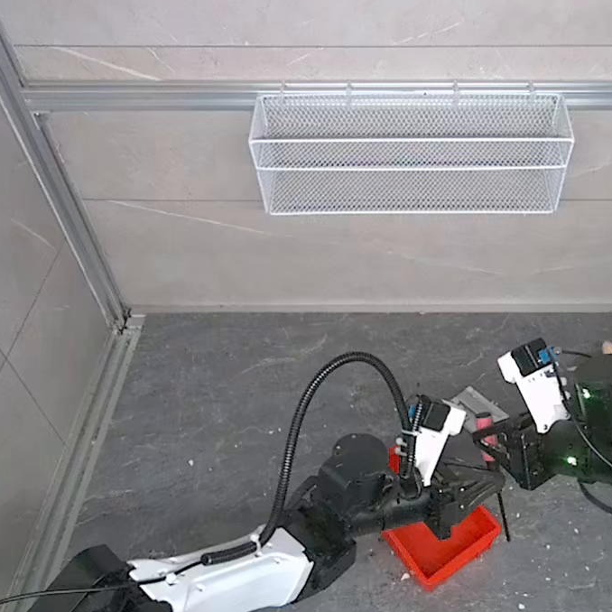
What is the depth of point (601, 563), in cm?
92.6
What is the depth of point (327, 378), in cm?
63.3
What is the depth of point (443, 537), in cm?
70.5
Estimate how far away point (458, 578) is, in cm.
90.5
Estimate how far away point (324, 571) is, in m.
0.641
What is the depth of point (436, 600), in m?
0.887
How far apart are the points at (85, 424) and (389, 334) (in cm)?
55.1
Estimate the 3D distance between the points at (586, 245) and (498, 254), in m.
0.154
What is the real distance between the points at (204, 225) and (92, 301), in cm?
27.6
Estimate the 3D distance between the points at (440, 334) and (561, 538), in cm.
43.0
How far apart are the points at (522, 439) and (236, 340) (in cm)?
68.8
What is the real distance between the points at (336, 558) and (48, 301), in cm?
67.4
